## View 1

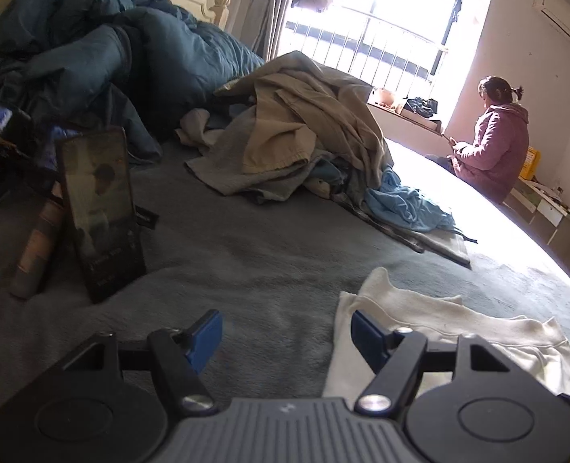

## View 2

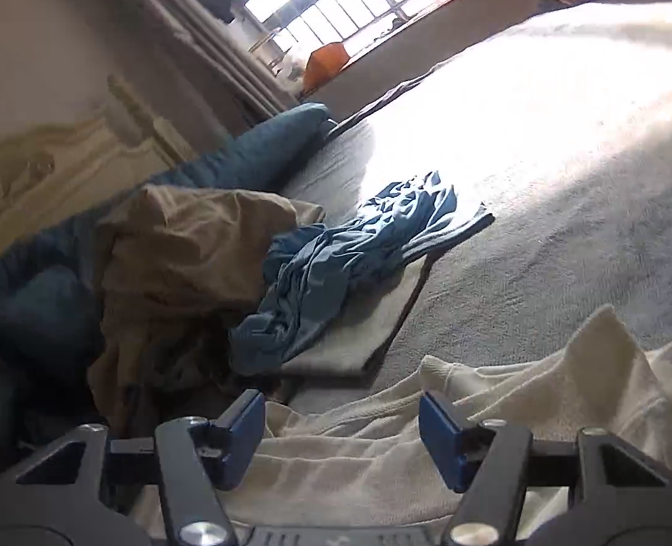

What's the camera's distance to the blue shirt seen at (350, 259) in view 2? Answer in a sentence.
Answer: It's roughly 0.49 m from the lens.
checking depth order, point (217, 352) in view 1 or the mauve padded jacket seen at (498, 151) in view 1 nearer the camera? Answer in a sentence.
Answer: Point (217, 352) in view 1 sits closer.
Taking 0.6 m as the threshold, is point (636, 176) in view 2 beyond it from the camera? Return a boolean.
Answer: False
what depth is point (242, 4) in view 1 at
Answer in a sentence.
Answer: It's about 1.80 m away.
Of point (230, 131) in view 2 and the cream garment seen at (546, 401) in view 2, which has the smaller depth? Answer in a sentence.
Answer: The nearer one is the cream garment seen at (546, 401) in view 2.
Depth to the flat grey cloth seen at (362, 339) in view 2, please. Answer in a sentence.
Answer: The camera is 0.41 m from the flat grey cloth seen at (362, 339) in view 2.
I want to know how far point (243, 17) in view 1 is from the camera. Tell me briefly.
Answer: Approximately 1.82 m.
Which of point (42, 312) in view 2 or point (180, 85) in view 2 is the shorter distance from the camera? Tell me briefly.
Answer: Looks like point (42, 312) in view 2.
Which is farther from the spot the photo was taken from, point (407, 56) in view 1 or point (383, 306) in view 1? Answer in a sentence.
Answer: The farther one is point (407, 56) in view 1.
